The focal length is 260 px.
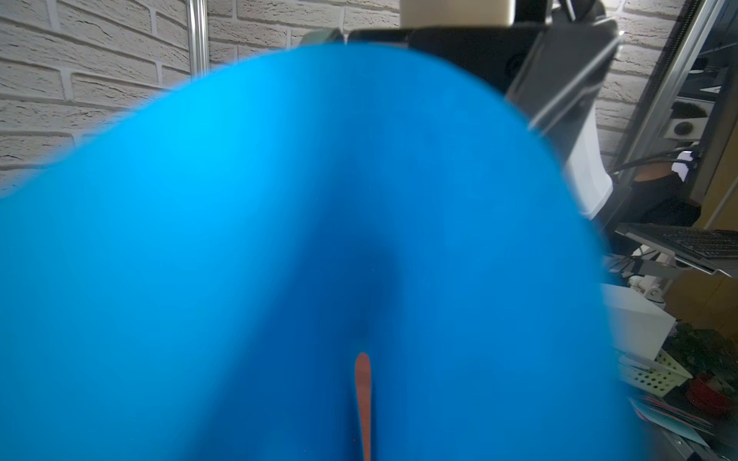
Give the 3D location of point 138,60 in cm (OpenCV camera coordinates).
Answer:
(-46.9, -34.7, 54.0)

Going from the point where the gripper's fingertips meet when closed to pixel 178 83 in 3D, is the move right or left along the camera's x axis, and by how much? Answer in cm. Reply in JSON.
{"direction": "left", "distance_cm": 45.5}

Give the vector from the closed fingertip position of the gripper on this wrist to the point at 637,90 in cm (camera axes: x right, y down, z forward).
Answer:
(55.7, -33.2, 43.1)

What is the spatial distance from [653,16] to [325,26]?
642mm

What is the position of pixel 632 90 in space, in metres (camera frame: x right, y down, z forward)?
(0.549, -0.281, 0.528)

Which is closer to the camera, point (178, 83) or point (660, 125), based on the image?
point (660, 125)

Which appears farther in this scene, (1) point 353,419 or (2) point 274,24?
(2) point 274,24

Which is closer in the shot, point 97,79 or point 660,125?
point 97,79

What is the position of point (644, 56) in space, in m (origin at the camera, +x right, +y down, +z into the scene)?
(0.551, -0.333, 0.507)

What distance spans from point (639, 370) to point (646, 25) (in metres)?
0.718

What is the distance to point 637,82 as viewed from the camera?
0.522 metres

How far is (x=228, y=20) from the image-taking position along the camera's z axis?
0.631 meters

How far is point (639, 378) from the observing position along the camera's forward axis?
647 mm

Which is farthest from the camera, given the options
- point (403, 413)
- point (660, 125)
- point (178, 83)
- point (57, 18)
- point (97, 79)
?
point (178, 83)

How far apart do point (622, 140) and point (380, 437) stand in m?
0.784

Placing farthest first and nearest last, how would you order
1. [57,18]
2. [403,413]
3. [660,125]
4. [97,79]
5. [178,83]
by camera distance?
[178,83], [660,125], [97,79], [57,18], [403,413]

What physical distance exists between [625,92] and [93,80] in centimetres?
103.1

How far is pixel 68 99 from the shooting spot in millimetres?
443

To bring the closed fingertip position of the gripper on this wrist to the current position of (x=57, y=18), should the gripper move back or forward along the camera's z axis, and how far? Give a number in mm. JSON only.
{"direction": "forward", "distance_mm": 317}

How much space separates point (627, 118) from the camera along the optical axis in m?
0.543

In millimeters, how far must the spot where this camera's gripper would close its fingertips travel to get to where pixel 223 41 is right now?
831

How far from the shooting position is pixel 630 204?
556 mm

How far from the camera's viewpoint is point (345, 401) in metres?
0.064

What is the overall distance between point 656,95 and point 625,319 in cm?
48.1

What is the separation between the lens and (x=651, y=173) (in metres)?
0.529

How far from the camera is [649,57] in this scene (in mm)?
507
